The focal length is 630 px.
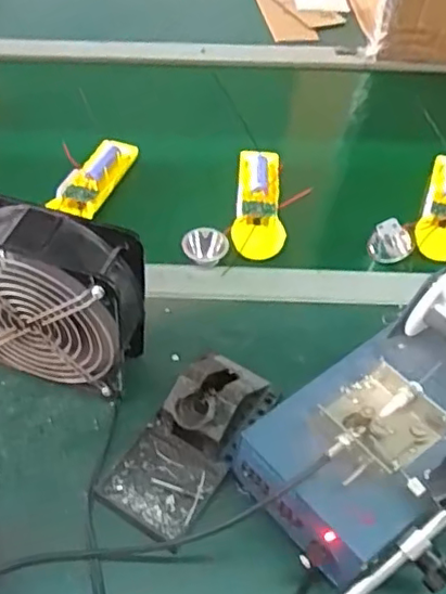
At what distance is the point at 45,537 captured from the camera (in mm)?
420

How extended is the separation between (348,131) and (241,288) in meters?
0.453

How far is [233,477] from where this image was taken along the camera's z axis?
18.43 inches

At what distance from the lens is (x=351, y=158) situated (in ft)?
2.918

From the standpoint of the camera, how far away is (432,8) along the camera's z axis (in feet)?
2.766

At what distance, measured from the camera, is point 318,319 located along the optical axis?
0.596m

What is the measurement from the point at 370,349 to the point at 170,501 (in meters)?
0.186

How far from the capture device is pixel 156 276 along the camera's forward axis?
1.972 feet

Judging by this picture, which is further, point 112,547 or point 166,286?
point 166,286

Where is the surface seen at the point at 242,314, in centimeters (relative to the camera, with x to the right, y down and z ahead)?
(1.6, 1.8, 58.3)

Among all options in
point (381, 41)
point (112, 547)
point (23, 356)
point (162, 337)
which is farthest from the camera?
point (381, 41)

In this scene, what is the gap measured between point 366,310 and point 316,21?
52.7cm

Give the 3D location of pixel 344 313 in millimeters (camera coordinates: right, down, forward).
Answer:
(110, 18, 606)

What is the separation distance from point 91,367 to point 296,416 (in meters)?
0.159

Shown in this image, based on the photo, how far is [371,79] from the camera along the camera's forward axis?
0.910 metres

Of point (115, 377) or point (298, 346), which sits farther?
point (298, 346)

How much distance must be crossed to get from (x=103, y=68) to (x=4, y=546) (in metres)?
0.636

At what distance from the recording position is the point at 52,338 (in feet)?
1.512

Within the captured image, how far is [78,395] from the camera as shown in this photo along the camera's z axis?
0.503 m

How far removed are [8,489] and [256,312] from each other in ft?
0.886

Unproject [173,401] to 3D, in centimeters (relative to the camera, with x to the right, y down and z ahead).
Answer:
(-3.6, 7.5, 44.3)

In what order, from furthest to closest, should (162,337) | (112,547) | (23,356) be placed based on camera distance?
1. (162,337)
2. (23,356)
3. (112,547)
